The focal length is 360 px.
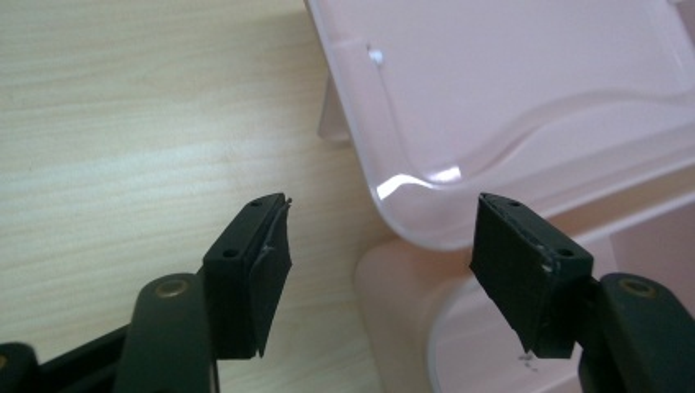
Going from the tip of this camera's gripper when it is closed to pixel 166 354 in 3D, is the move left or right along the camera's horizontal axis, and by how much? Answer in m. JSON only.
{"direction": "left", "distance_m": 0.036}

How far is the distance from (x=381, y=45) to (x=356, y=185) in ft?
0.358

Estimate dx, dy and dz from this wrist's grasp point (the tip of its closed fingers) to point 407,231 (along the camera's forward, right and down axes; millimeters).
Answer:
(3, 10, 4)

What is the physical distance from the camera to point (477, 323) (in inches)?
9.89

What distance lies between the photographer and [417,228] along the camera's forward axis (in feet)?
0.402

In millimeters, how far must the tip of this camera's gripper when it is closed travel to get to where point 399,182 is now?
23

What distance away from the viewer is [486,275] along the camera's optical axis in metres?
0.092

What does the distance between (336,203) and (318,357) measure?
100 millimetres

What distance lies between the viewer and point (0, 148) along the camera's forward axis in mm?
191

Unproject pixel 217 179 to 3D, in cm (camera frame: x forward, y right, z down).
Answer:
(21.7, -8.0, -1.1)

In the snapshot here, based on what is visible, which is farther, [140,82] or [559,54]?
[140,82]

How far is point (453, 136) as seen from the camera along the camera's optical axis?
0.480ft

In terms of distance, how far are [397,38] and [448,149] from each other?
50 millimetres

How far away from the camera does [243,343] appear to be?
7.3cm

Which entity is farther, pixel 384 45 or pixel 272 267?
pixel 384 45

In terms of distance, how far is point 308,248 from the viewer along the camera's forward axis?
22.9 cm

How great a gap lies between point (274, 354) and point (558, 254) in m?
0.198

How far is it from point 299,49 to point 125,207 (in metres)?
0.142

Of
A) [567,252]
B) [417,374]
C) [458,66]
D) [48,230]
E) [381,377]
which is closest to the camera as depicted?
[567,252]

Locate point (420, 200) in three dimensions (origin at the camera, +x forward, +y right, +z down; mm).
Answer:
(130, 26, 1)

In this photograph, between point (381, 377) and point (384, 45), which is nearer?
point (384, 45)

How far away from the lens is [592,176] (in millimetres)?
143

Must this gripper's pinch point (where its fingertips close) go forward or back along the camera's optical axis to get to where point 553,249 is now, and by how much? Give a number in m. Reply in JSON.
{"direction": "back", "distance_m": 0.042}

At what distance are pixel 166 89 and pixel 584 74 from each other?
224 mm

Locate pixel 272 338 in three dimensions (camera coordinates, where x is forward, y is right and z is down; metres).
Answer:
(0.223, -0.047, 0.089)

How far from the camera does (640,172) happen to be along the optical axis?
0.144m

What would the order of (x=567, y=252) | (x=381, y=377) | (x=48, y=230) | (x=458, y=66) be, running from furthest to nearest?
(x=381, y=377), (x=48, y=230), (x=458, y=66), (x=567, y=252)
